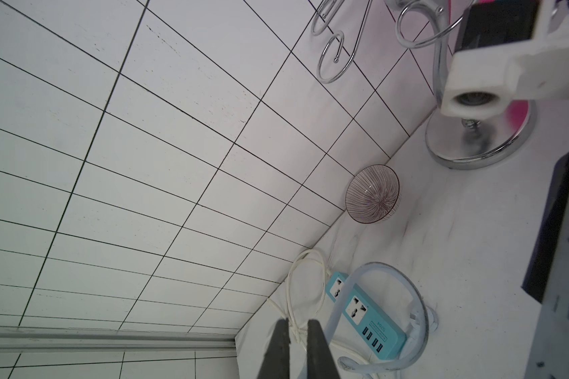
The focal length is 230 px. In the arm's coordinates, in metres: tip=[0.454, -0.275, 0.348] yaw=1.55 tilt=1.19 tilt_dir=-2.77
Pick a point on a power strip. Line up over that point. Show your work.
Power strip: at (382, 334)
Going straight down, the gripper lands at: (469, 345)
Gap right in the picture ≈ -0.103 m
Gap up in the picture ≈ 0.016 m
Picture right, in the arm's axes = (cos(yaw), sin(yaw)) = (cos(1.55), sin(1.55)) = (0.021, 1.000)
Picture up, in the arm's axes = (-sin(yaw), cos(yaw)) = (-1.000, 0.021)
Move = gap right × picture right + gap up × picture up = -0.103 × (0.021, 1.000) + 0.016 × (-1.000, 0.021) = (-0.018, -0.103) m
New position = tip + move = (0.454, -0.275) + (-0.018, -0.103) = (0.436, -0.378) m
Distance to move = √((-0.018)² + (-0.103)²) = 0.105 m
Lined up before the move (within 0.02 m)? 0.105 ≥ 0.02, so no
